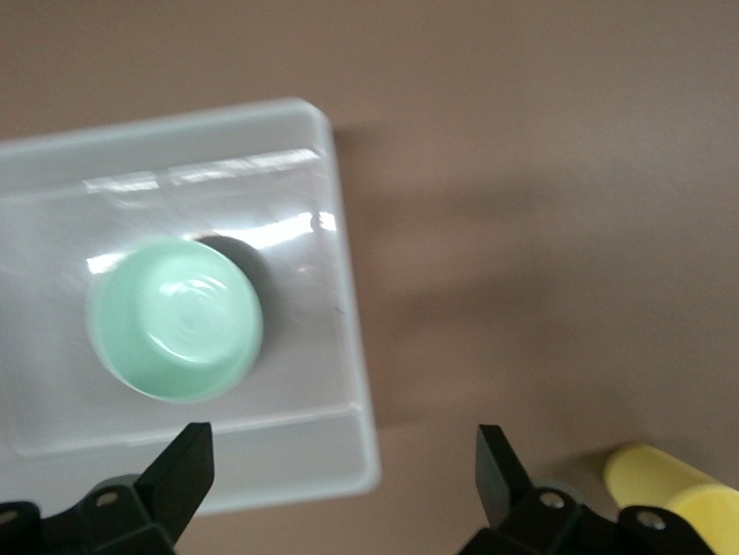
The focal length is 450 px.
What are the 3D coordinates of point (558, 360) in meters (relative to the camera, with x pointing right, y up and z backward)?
(0.157, -0.066, -0.378)

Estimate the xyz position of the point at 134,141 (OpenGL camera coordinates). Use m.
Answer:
(-0.146, 0.086, -0.271)

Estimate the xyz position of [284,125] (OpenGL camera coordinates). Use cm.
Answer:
(-5.5, 9.7, -27.6)

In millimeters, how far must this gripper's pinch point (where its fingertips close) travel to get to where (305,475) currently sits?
156

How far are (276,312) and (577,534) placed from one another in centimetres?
29.9

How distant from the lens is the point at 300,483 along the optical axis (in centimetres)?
29.2

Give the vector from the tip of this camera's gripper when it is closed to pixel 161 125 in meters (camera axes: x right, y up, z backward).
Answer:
(-0.112, 0.152, -0.091)

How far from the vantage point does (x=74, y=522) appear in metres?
0.100

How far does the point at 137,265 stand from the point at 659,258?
423 millimetres

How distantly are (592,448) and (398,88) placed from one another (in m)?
0.345

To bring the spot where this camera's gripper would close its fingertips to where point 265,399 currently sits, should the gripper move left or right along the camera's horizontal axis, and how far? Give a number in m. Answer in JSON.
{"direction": "left", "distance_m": 0.081}

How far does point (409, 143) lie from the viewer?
35.2 centimetres

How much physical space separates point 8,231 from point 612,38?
19.67 inches

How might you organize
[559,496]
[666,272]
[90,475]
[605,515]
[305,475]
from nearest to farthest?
[559,496], [305,475], [90,475], [666,272], [605,515]

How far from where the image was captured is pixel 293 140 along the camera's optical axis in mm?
317

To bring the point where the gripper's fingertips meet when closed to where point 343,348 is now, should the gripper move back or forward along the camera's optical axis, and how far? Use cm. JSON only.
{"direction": "forward", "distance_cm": 20.7}

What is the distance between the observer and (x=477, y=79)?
0.346m

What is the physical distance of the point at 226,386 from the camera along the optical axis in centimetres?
34.8

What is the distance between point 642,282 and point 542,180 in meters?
0.121

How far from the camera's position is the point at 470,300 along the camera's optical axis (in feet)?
1.211

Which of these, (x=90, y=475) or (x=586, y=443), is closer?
(x=90, y=475)

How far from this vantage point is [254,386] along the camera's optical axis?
0.375m

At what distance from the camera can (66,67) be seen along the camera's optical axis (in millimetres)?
339

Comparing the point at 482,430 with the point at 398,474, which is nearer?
the point at 482,430

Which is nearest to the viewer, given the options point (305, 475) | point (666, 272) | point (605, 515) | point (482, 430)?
point (482, 430)

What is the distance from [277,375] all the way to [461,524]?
0.691ft

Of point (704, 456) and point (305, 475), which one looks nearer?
point (305, 475)
